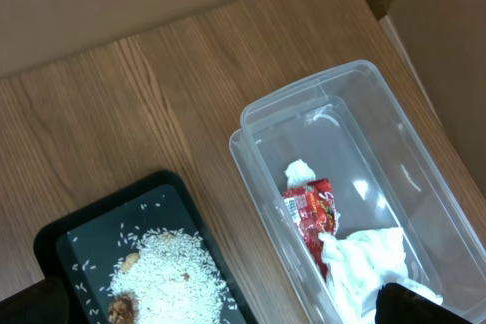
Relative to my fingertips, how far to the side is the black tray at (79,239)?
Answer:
18.1 cm to the left
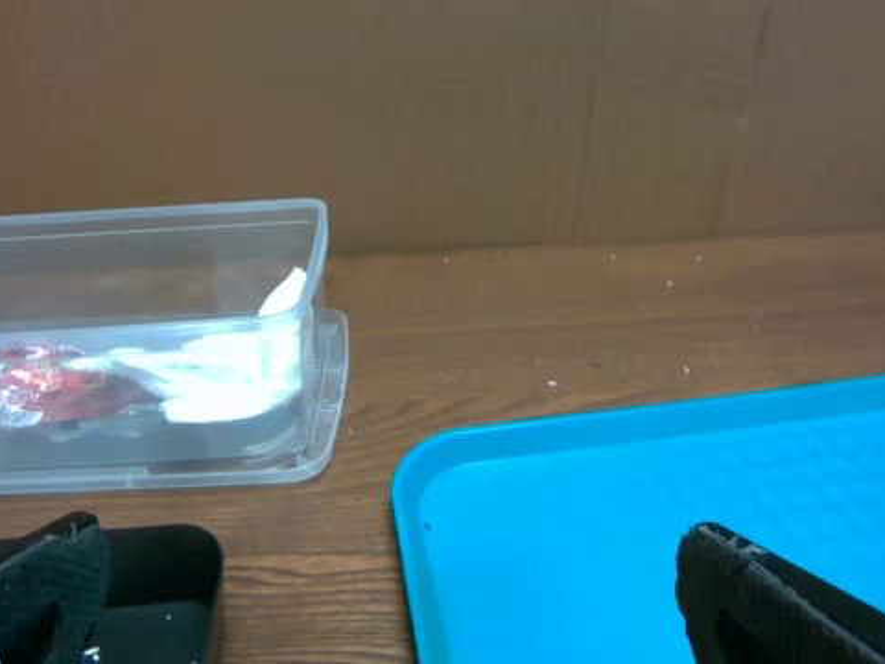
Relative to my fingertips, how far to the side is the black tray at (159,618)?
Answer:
10.6 cm to the left
